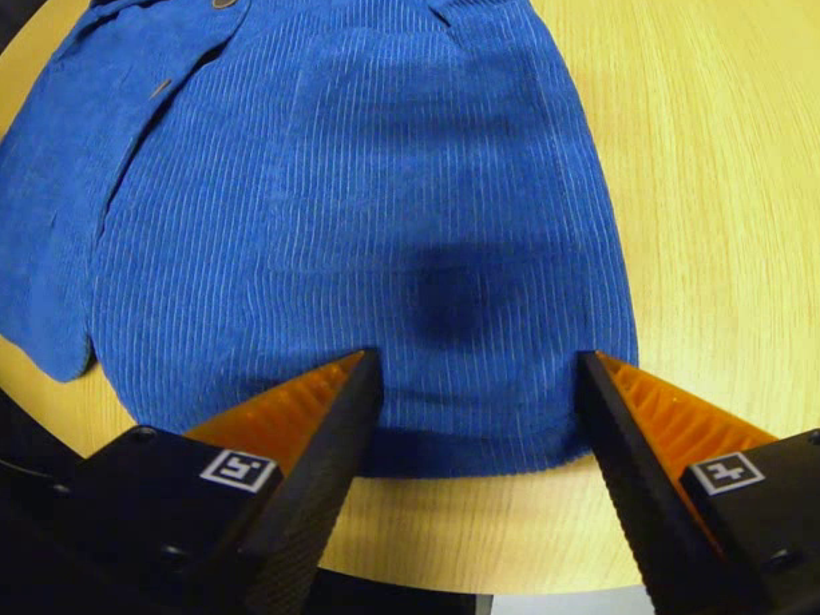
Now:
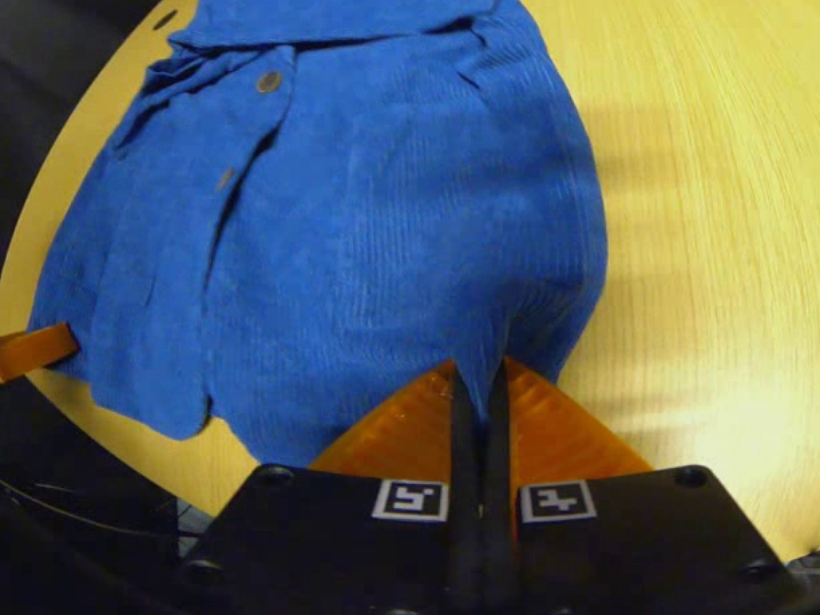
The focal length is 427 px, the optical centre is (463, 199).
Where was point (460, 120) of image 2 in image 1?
[424, 52]
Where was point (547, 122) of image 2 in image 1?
[526, 69]
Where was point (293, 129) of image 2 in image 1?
[242, 44]
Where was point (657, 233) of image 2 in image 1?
[627, 190]
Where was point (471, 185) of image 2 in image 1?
[432, 114]
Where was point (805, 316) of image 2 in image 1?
[771, 294]
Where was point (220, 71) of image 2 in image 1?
out of view
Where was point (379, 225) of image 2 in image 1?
[323, 147]
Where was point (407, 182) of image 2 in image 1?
[361, 105]
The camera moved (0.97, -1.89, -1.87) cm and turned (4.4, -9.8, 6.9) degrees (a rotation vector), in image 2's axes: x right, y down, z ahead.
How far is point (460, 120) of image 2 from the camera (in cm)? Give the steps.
In image 1: (424, 52)
Lens distortion: too large to triangulate
Depth by eye ≈ 21.6 cm
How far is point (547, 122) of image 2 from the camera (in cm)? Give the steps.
In image 1: (526, 69)
Lens distortion: too large to triangulate
Depth by eye ≈ 19.8 cm
